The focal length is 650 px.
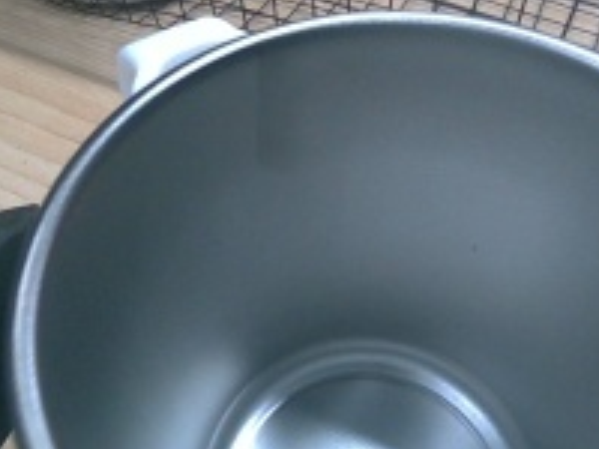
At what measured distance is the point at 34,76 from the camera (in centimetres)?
24.7

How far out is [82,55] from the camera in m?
0.25

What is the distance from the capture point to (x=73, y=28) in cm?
26.5

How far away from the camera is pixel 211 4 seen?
27.0 cm

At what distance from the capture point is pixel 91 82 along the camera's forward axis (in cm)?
24.3

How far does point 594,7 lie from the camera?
26.4cm

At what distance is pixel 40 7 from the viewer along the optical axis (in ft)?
0.90

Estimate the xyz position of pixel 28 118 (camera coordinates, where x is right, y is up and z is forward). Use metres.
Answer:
(-0.097, 0.038, 0.232)

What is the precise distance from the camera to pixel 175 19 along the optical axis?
26.5cm

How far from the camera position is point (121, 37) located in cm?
26.0
